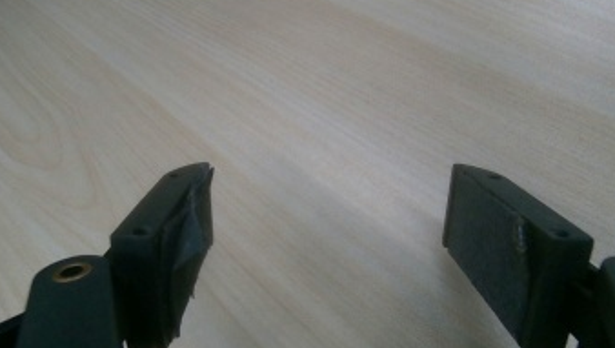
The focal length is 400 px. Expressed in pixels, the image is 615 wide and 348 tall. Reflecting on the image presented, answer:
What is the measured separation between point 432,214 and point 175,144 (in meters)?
0.10

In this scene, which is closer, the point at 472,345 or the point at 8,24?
the point at 472,345

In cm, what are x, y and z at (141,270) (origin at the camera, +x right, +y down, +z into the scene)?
(-2.7, 1.6, 6.4)

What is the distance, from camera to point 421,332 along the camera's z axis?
112 millimetres

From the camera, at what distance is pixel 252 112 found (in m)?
0.15

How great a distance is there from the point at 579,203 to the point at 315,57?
103mm

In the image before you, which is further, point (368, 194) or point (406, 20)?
point (406, 20)

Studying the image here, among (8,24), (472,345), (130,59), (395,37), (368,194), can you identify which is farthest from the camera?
(8,24)

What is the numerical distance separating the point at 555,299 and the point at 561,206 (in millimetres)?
60

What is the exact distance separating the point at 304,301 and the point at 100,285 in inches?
2.87

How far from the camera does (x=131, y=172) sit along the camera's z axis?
0.16 m

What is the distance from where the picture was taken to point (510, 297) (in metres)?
0.07

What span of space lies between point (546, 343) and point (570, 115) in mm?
85

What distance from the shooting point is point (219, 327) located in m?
0.12

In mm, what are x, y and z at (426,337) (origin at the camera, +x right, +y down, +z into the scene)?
(33, 45, 112)

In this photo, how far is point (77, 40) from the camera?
0.648 ft

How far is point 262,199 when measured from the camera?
139 mm

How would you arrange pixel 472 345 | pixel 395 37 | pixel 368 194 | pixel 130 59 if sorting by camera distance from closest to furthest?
1. pixel 472 345
2. pixel 368 194
3. pixel 395 37
4. pixel 130 59

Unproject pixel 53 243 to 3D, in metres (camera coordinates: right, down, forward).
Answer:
(-0.099, 0.027, 0.151)

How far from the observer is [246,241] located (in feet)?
0.44

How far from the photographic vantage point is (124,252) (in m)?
0.06

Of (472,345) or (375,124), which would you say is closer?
(472,345)
